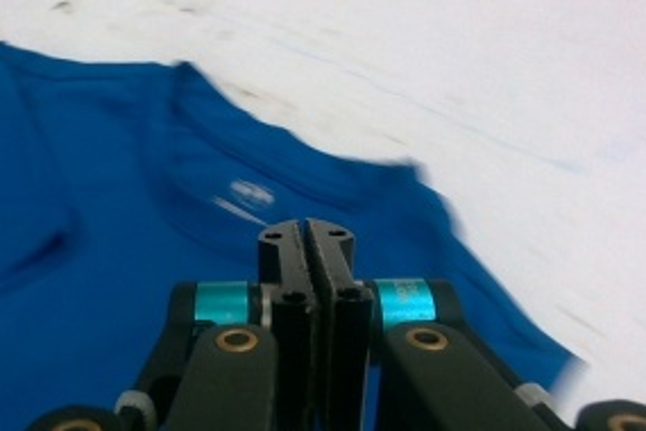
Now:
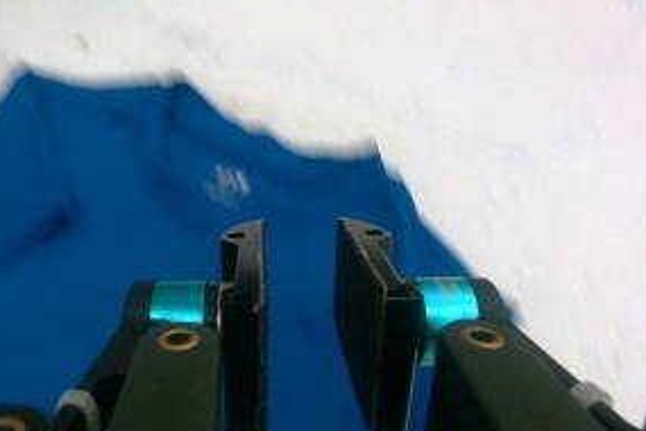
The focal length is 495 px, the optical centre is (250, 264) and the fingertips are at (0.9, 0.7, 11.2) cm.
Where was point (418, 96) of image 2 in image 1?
[454, 90]
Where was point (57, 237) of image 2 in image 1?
[54, 255]
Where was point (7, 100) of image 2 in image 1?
out of view
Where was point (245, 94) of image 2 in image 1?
[260, 81]
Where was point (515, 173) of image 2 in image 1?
[564, 186]
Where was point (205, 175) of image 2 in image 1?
[219, 183]
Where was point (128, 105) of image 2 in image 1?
[125, 93]
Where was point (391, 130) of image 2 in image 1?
[425, 133]
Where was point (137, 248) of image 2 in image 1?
[146, 272]
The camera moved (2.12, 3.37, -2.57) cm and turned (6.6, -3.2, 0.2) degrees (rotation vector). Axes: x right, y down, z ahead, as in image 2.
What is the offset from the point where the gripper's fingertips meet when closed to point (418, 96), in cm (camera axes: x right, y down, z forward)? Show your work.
Match in image 1: (454, 90)
Lens distortion: small
Corrected for the turn = (454, 90) rotated by (-6.6, 3.2, -0.2) degrees = (479, 148)
Parallax in x = 479 − 418 = 61 px
Pixels from centre = 479 − 250 = 229 px
Depth = (focal length × move right − pixels from centre × move ahead) ÷ parallax = (495 × 2.12 − 229 × (-2.57)) ÷ 61 = (1049.4 − (-588.53)) ÷ 61 = 1637.93 ÷ 61 = 26.9 cm
Right of the camera = (x − centre x) × depth ÷ focal length = (418 − 250) × 26.9 ÷ 495 = 9.1 cm
Down from the camera = (y − centre y) × depth ÷ focal length = (96 − 264) × 26.9 ÷ 495 = -9.1 cm
Offset = (right, down, depth) − fingertips = (9.1, -9.1, 26.9) − (0.9, 0.7, 11.2) = (8.2, -9.8, 15.7) cm
Would the fingertips close on that exact spot? no
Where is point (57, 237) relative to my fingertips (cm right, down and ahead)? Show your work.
Match in image 1: (54, 255)
Lens distortion: small
Corrected for the turn = (54, 255) rotated by (-6.6, 3.2, -0.2) degrees = (85, 312)
Parallax in y = 312 − 237 = 75 px
Pixels from centre = 312 − 264 = 48 px
Depth = (focal length × move down − pixels from centre × move ahead) ÷ parallax = (495 × 3.37 − 48 × (-2.57)) ÷ 75 = (1668.15 − (-123.36)) ÷ 75 = 1791.51 ÷ 75 = 23.9 cm
Right of the camera = (x − centre x) × depth ÷ focal length = (57 − 250) × 23.9 ÷ 495 = -9.3 cm
Down from the camera = (y − centre y) × depth ÷ focal length = (237 − 264) × 23.9 ÷ 495 = -1.3 cm
Offset = (right, down, depth) − fingertips = (-9.3, -1.3, 23.9) − (0.9, 0.7, 11.2) = (-10.2, -2.0, 12.7) cm
Would the fingertips close on that exact spot? no
